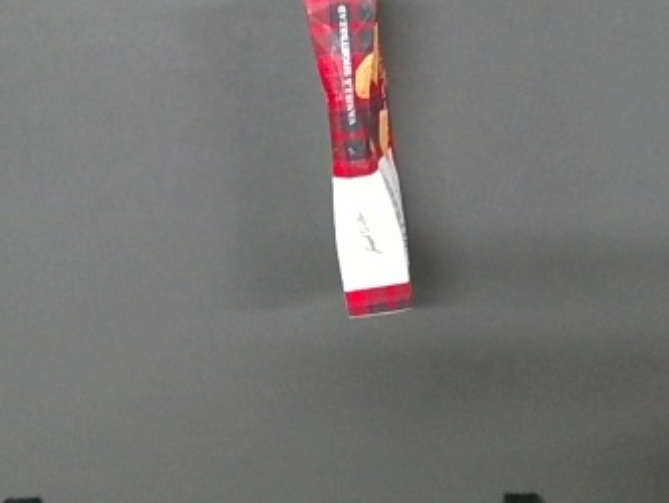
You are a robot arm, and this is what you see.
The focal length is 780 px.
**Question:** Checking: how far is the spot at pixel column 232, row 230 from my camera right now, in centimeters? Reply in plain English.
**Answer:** Relative to the camera, the spot at pixel column 232, row 230 sits at a depth of 58.4cm.

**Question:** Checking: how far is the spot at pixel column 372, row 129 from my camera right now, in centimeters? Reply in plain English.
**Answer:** Relative to the camera, the spot at pixel column 372, row 129 sits at a depth of 47.6cm.

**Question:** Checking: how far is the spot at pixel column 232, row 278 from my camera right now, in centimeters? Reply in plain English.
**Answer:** Relative to the camera, the spot at pixel column 232, row 278 sits at a depth of 59.5cm.

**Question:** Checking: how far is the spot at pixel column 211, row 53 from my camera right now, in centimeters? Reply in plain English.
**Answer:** Relative to the camera, the spot at pixel column 211, row 53 sits at a depth of 55.0cm.

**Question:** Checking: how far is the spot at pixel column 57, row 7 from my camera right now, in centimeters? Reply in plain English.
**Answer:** Relative to the camera, the spot at pixel column 57, row 7 sits at a depth of 54.3cm.

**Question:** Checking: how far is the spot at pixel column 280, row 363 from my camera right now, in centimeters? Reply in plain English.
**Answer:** Relative to the camera, the spot at pixel column 280, row 363 sits at a depth of 61.2cm.

